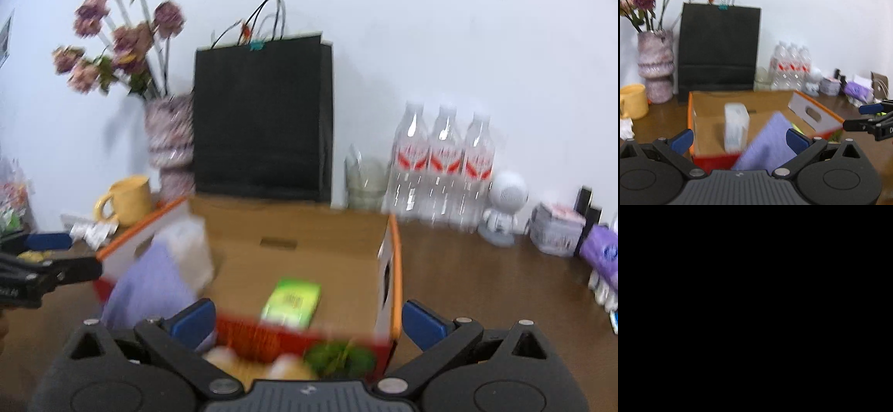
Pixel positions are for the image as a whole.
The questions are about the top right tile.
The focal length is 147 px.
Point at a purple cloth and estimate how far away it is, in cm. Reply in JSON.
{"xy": [768, 145], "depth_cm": 19.3}
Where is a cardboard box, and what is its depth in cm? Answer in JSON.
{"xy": [817, 113], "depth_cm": 37.3}
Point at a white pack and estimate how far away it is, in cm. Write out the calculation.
Location: (737, 125)
Edges: (724, 128), (748, 128)
Size in the image = 748 - 724 = 24 px
True size ≈ 4.5 cm
Depth = focal length × true size / size in the image = 147 × 4.5 / 24 = 27.6 cm
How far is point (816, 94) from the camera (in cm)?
66.6
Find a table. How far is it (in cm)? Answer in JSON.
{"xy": [662, 119], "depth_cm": 36.5}
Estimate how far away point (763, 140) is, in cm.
19.4
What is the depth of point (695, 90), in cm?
46.4
